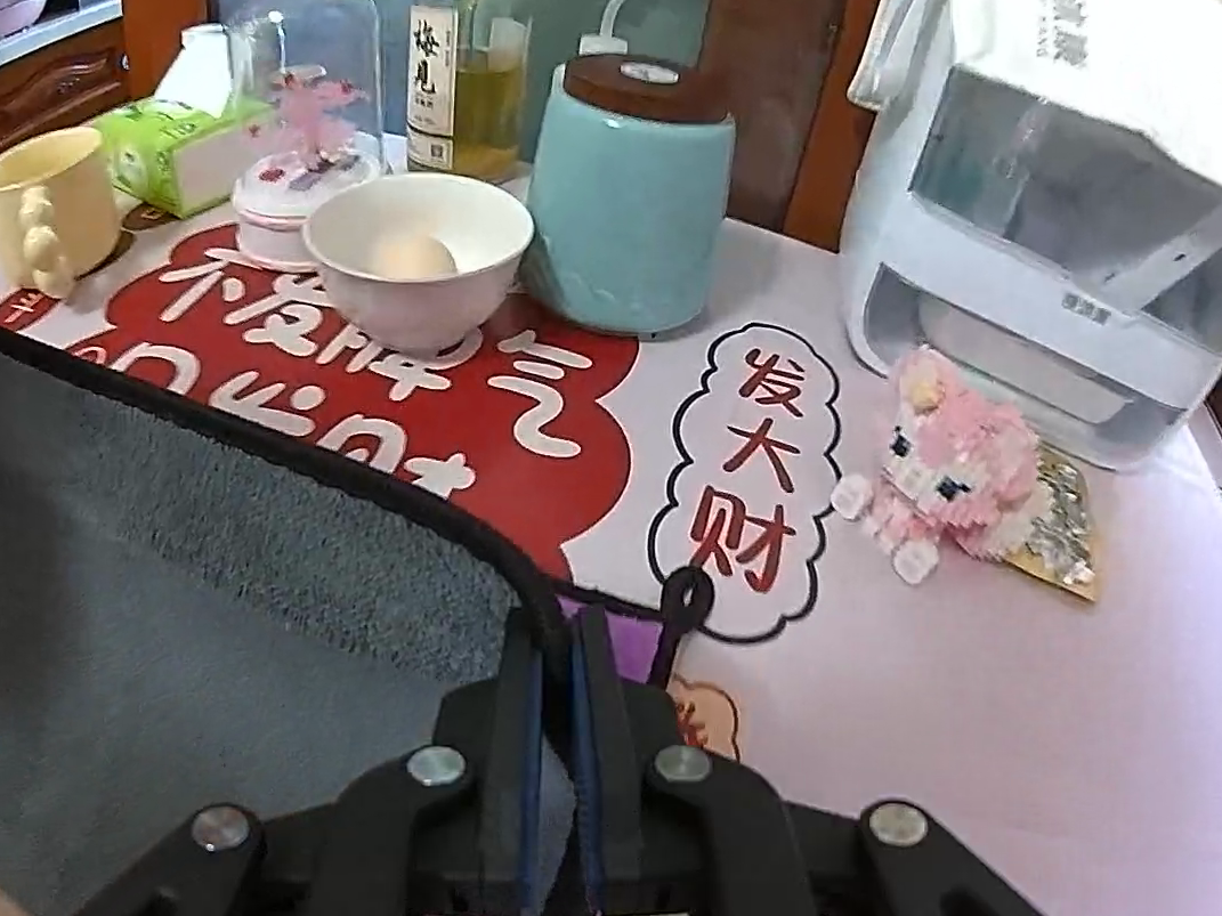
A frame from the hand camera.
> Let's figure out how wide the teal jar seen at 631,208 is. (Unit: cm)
10.1
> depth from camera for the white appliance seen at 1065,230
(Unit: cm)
28.0
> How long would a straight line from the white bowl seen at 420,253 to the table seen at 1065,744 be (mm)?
381
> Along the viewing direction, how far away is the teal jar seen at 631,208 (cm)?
32.3
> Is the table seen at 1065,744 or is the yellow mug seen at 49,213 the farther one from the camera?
yellow mug
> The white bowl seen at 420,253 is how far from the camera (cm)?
33.3
